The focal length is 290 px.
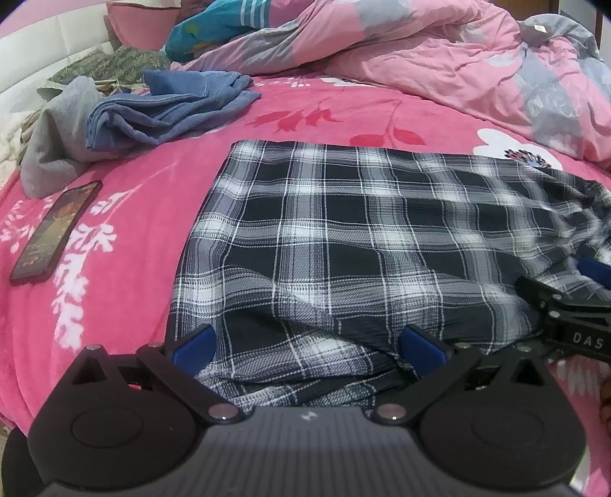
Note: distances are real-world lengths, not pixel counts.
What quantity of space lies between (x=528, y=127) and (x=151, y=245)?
0.659 meters

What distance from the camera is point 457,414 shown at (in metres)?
0.051

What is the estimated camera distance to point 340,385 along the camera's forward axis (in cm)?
13.1

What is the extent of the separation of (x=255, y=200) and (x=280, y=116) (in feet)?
0.787

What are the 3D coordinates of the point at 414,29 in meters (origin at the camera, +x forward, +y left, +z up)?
(0.471, -0.250, 0.548)

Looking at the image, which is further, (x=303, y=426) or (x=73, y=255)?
(x=73, y=255)

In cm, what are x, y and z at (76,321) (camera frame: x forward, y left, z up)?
(15.0, 16.6, -4.3)

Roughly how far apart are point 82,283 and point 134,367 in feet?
0.520

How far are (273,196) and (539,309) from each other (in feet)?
0.726

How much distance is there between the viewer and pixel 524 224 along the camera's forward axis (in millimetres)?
206

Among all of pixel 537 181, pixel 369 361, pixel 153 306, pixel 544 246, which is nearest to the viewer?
pixel 369 361

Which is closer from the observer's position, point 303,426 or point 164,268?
point 303,426

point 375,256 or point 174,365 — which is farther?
point 375,256

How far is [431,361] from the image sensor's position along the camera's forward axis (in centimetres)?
10.0

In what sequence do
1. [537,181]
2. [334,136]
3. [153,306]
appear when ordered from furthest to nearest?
[334,136] → [537,181] → [153,306]

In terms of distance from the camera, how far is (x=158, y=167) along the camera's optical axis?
0.958ft

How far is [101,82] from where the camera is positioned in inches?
12.29

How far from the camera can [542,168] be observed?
0.250 m

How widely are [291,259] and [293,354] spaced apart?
66mm

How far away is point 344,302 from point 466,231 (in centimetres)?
13.0

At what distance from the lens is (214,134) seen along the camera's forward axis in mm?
354

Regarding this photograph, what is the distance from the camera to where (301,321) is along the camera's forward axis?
148 mm

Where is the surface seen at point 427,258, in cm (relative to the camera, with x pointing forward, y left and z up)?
(18.9, -8.3, 0.2)
